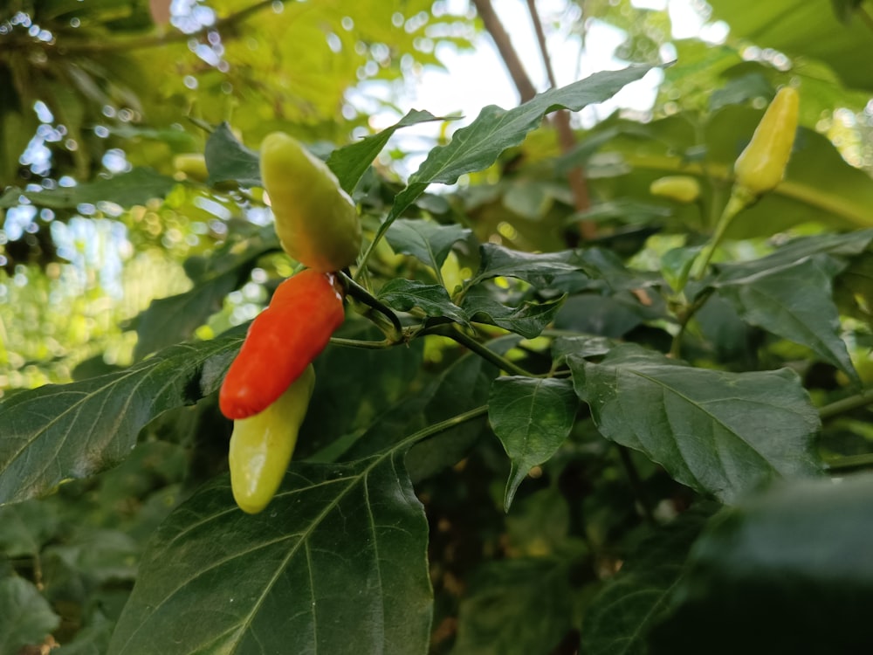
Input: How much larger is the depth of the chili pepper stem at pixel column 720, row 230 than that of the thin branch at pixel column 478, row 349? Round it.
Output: 5 centimetres
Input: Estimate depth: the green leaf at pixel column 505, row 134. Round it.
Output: 17 centimetres
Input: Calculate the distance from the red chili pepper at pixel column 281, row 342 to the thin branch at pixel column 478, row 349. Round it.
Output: 6 centimetres
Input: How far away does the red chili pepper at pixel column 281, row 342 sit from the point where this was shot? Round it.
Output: 14 centimetres
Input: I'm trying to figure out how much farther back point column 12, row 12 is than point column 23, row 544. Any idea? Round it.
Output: 5 centimetres
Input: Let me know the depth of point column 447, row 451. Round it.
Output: 21 centimetres
